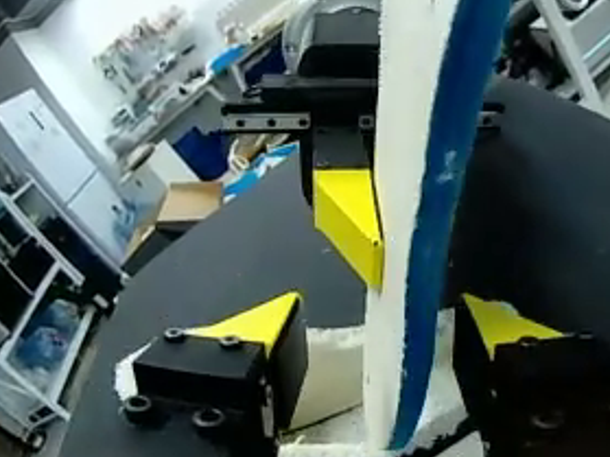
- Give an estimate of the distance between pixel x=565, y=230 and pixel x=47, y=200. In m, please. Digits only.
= 4.09
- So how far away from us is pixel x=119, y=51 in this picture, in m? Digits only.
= 4.49
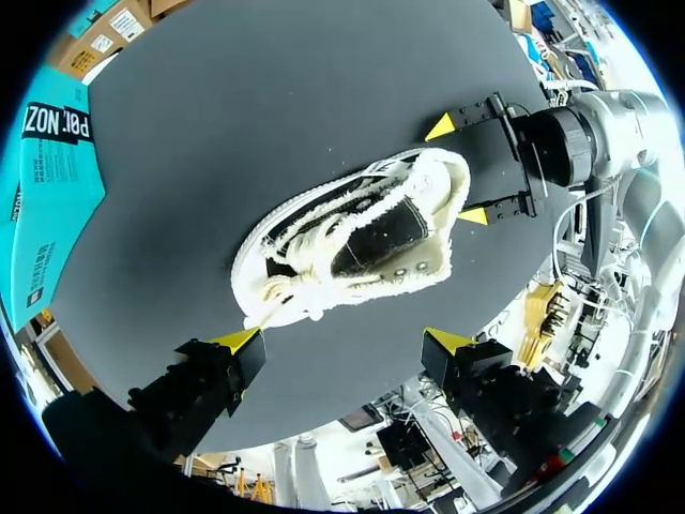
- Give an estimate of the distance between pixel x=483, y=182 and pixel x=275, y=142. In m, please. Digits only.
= 0.27
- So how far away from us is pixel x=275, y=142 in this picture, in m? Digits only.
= 0.20
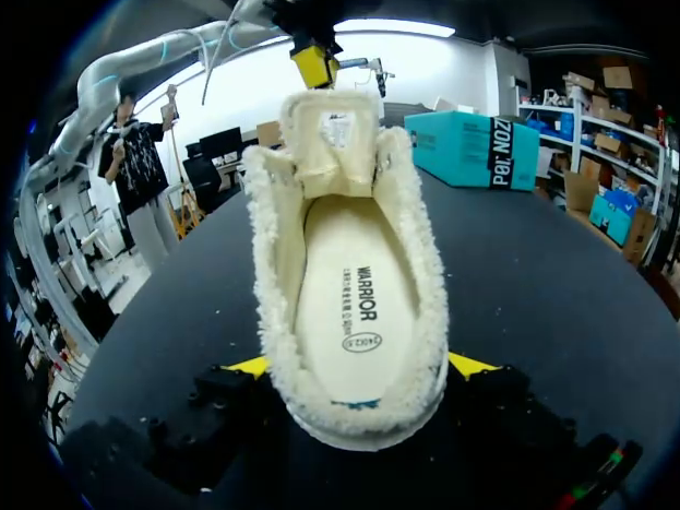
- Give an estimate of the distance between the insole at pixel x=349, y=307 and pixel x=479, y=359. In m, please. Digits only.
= 0.08
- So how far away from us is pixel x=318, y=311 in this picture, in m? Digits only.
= 0.11
